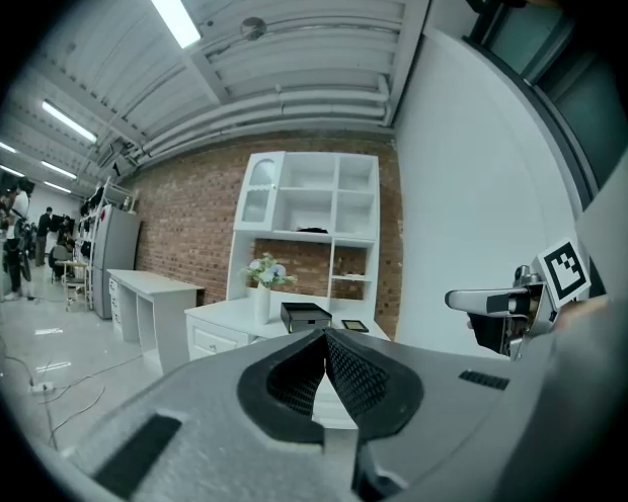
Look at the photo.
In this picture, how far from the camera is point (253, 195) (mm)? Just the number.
1022
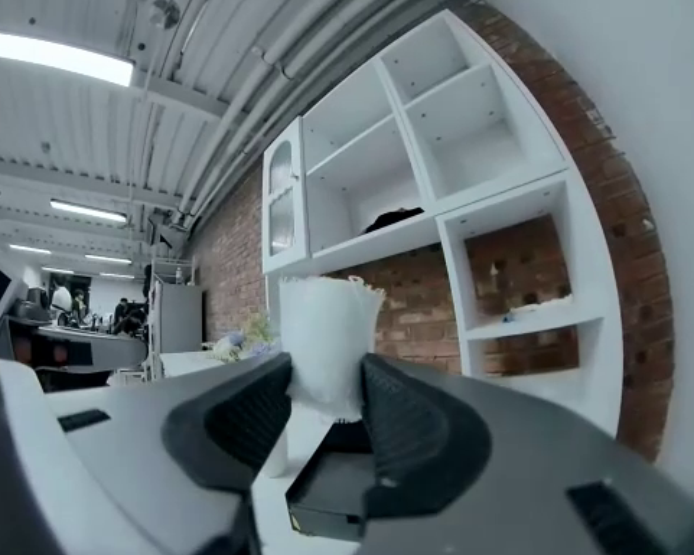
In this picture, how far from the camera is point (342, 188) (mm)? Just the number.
835
